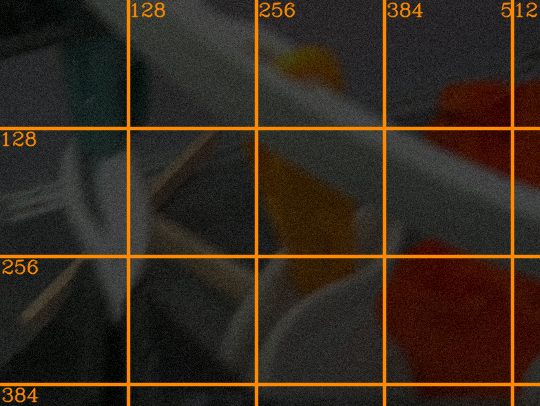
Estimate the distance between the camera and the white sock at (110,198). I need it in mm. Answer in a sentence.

It's roughly 143 mm from the lens.

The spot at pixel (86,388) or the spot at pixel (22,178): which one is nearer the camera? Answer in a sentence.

The spot at pixel (86,388) is nearer the lens.

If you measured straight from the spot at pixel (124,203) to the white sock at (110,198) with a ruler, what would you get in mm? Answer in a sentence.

My estimate is 4 mm.

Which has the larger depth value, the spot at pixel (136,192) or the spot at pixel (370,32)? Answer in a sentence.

The spot at pixel (370,32) sits farther back.

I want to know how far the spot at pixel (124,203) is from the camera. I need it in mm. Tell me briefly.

141 mm, roughly.

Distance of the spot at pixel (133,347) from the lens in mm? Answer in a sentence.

I'd say 94 mm.

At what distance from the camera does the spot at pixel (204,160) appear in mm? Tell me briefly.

677 mm.

